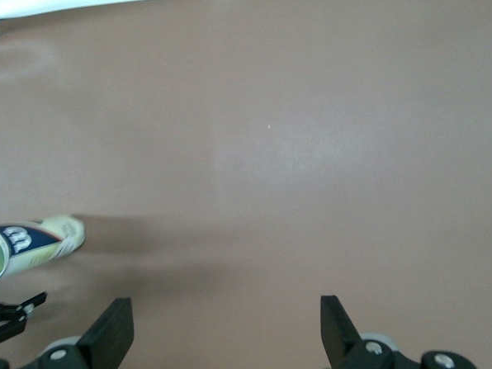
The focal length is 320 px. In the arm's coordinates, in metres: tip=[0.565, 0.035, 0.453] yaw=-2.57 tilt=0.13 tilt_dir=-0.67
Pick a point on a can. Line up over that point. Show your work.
Can: pixel (13, 248)
Spot straight below the gripper: (250, 218)
Gap right in the picture ≈ -0.322 m
Gap up in the picture ≈ -0.021 m
Picture right, in the arm's axes = (cos(yaw), sin(yaw)) = (cos(-2.57), sin(-2.57)) = (-0.841, -0.541)
Picture up, in the arm's axes = (-sin(yaw), cos(yaw)) = (0.541, -0.841)
Move = gap right × picture right + gap up × picture up = -0.322 × (-0.841, -0.541) + (-0.021) × (0.541, -0.841) = (0.259, 0.192) m
Goal = tip + move = (0.565, 0.035) + (0.259, 0.192) = (0.824, 0.227) m
Distance to move = √(0.259² + 0.192²) = 0.322 m
Already lined up (within 0.02 m)? 0.322 ≥ 0.02, so no
